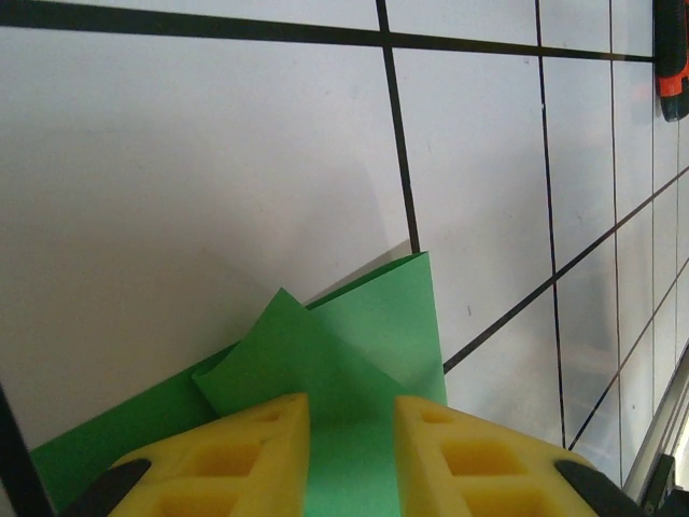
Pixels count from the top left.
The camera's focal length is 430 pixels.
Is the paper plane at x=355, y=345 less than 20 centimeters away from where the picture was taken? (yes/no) yes
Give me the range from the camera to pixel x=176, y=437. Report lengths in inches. 2.8 inches
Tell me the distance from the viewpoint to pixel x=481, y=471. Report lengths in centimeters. 7.3 centimeters
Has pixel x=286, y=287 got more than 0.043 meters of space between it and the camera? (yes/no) yes
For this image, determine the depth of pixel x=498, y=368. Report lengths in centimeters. 16.6 centimeters
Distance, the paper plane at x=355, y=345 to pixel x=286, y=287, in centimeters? 2.5 centimeters
